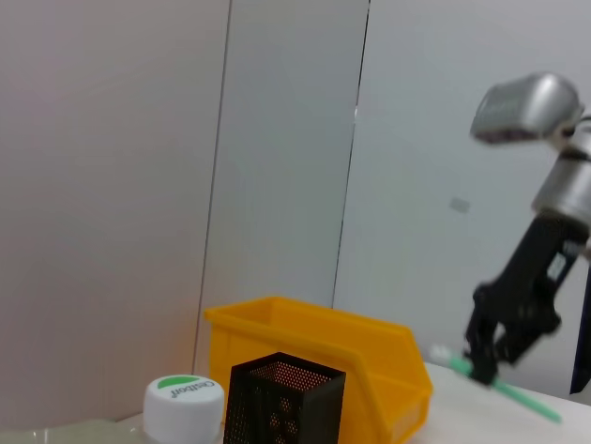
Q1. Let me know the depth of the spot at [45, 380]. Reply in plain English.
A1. Relative to the camera, the spot at [45, 380] sits at a depth of 509 mm.

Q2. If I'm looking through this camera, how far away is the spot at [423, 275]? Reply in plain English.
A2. In this image, the depth of the spot at [423, 275] is roughly 996 mm.

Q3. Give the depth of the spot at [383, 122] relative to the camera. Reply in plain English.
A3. The spot at [383, 122] sits 1020 mm from the camera.

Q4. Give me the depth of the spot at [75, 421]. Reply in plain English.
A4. Along the camera's viewing axis, the spot at [75, 421] is 546 mm out.

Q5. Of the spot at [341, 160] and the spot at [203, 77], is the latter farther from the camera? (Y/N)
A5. N

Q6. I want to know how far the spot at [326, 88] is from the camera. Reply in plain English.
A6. The z-distance from the camera to the spot at [326, 88] is 917 mm.

